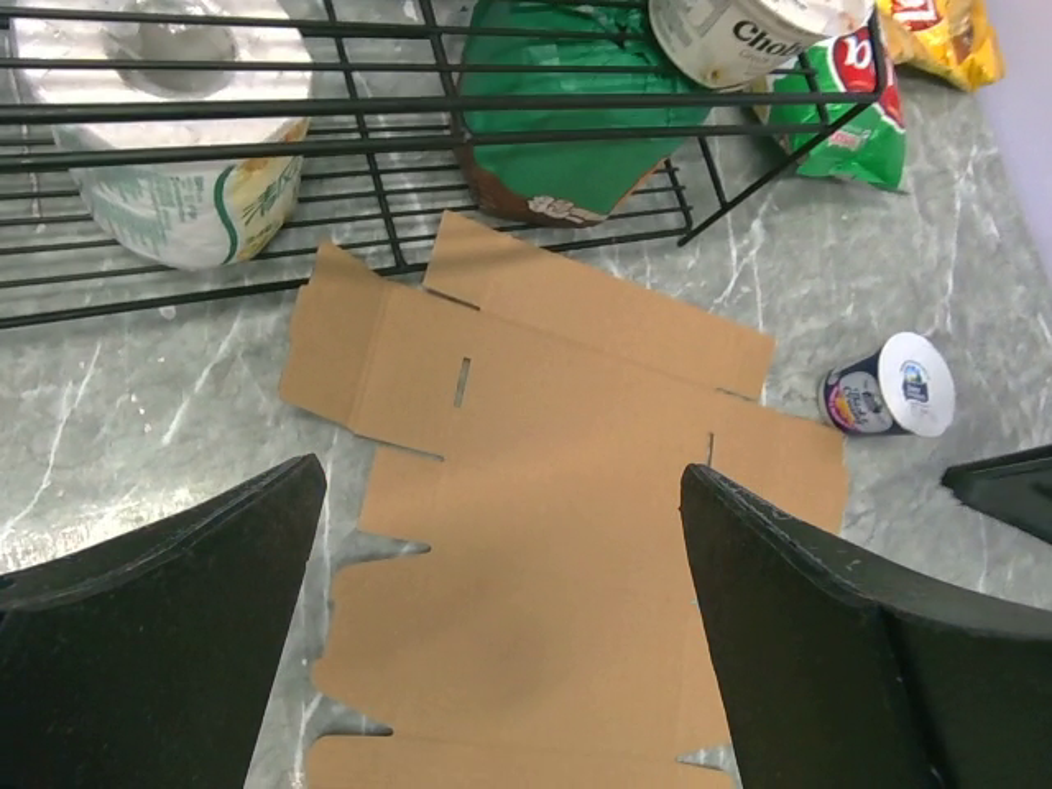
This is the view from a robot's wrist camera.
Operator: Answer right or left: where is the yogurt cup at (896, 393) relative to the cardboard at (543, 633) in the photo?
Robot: right
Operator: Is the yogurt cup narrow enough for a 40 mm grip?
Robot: No.
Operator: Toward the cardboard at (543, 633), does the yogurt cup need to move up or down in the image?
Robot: down
